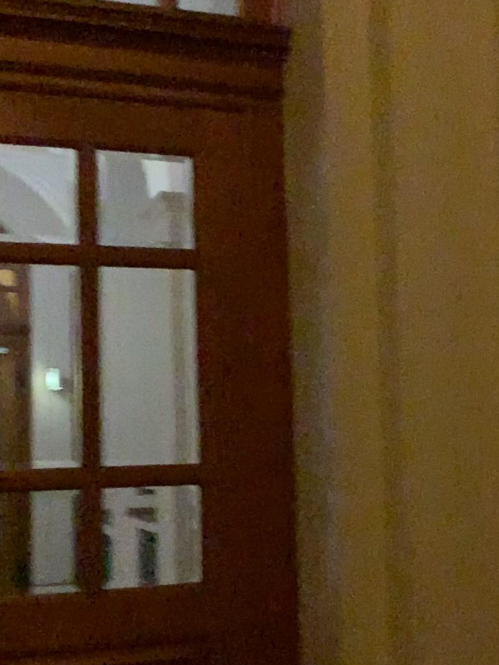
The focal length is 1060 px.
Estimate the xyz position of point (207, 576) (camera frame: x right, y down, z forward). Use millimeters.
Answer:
(-132, 772, 3341)

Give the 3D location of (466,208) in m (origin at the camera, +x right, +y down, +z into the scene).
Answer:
(0.64, -0.37, 3.12)

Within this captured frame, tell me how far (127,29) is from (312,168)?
0.73 meters

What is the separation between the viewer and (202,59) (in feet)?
11.3

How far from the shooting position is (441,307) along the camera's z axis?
10.1 feet

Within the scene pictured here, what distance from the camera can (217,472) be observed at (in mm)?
3369

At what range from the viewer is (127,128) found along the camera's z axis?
3.42m

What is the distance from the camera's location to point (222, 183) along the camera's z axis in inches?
137

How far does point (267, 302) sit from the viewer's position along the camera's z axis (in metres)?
3.43

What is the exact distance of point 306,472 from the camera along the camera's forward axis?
3296 mm

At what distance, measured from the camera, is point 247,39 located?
3470 millimetres

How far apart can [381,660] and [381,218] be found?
4.25 feet

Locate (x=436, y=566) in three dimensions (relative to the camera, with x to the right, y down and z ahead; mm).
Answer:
(537, 673, 3012)

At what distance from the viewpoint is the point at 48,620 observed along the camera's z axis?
3181 millimetres
